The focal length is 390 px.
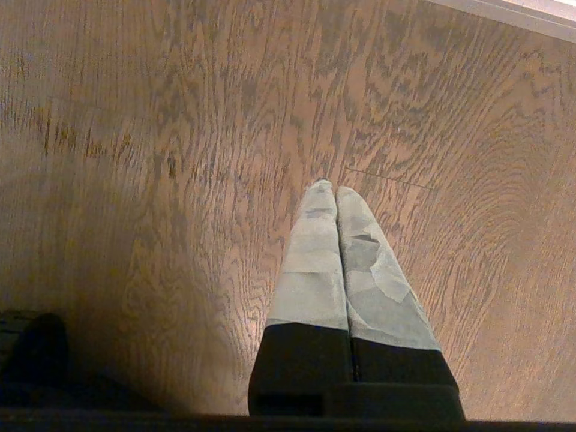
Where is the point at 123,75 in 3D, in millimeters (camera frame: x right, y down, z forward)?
(-197, -168, 468)

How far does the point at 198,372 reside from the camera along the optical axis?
564 millimetres

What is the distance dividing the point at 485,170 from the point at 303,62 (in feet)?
0.880

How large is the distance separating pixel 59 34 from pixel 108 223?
0.232 meters

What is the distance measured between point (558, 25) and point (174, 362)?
646 mm

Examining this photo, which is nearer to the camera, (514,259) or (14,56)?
(14,56)

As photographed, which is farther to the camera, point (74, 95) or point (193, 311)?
point (193, 311)

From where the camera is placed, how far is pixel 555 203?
503 mm

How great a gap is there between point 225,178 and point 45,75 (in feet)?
0.807

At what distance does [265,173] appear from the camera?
19.39 inches

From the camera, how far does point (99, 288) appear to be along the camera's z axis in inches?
21.04

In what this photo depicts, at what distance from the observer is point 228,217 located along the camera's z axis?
50.7 centimetres

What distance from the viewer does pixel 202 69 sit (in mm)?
464

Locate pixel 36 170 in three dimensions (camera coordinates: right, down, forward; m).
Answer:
(-0.320, -0.058, 0.497)

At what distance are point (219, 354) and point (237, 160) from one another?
27.8 cm

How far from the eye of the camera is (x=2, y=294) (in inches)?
21.23

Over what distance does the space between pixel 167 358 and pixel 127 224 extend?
0.204 m

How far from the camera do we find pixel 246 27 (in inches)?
17.80

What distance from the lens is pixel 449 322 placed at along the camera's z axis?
1.794 ft

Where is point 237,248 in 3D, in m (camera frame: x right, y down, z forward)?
(-0.066, 0.043, 0.517)

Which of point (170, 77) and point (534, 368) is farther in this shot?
point (534, 368)
